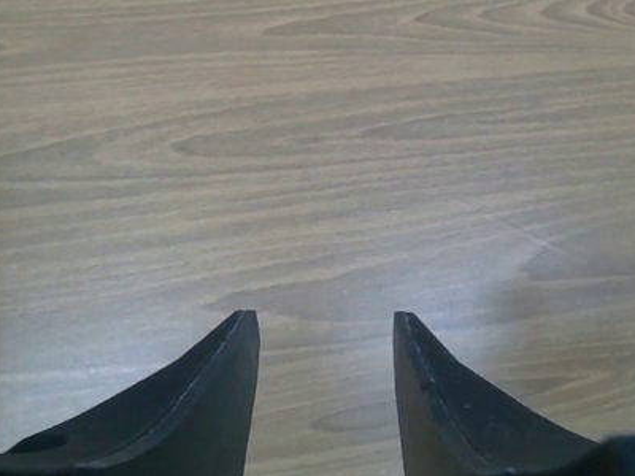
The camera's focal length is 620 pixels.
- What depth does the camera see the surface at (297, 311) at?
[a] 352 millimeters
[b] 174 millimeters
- a
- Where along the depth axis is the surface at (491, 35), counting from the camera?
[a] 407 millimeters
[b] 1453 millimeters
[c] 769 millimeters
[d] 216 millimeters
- a
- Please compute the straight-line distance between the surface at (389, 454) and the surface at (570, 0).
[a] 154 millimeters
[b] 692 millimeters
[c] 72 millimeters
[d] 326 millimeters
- d
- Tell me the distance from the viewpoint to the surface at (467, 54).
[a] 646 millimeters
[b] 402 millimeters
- b
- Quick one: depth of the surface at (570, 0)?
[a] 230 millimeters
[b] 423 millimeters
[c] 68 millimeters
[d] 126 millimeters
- b
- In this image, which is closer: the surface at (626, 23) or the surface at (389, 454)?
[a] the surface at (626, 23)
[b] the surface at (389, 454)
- b
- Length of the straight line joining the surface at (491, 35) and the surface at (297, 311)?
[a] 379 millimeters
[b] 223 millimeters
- b
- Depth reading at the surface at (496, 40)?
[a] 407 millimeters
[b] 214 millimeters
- a
